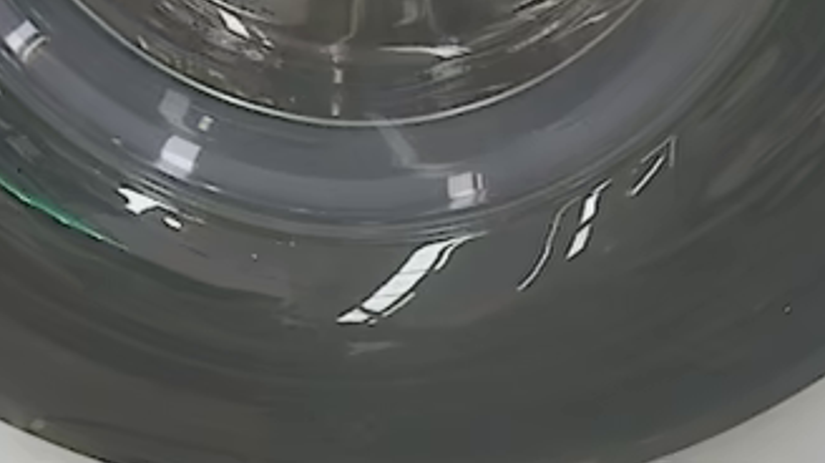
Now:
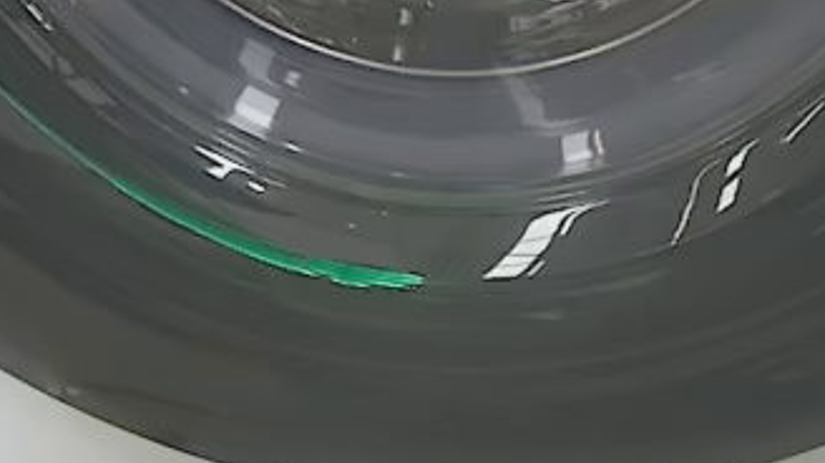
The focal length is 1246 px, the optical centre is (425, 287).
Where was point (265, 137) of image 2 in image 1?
[186, 179]
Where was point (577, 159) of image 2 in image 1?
[461, 196]
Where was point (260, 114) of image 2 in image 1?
[183, 159]
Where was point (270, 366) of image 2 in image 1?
[211, 386]
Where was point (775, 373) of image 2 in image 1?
[664, 371]
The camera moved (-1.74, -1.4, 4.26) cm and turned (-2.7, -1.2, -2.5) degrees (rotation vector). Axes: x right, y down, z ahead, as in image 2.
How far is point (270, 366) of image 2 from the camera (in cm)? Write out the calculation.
Match in image 1: (211, 386)
Lens distortion: small
Without the rotation = (211, 386) rotated by (2.7, 1.2, 2.5) degrees = (235, 318)
Disparity in y = 318 - 366 = -48 px
Pixels from centre = 318 - 287 = 31 px
Depth = (focal length * move down - pixels from centre * move ahead) / disparity = (1246 * (-1.4) - 31 * 4.26) / (-48) = (-1744.4 - 132.06) / (-48) = -1876.46 / (-48) = 39.1 cm
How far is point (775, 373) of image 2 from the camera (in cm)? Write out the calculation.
Match in image 1: (664, 371)
Lens distortion: small
Without the rotation = (664, 371) rotated by (2.7, 1.2, 2.5) degrees = (688, 323)
Disparity in x = 688 - 775 = -87 px
Pixels from centre = 688 - 425 = 263 px
Depth = (focal length * move right - pixels from centre * move ahead) / disparity = (1246 * (-1.74) - 263 * 4.26) / (-87) = (-2168.04 - 1120.38) / (-87) = -3288.42 / (-87) = 37.8 cm
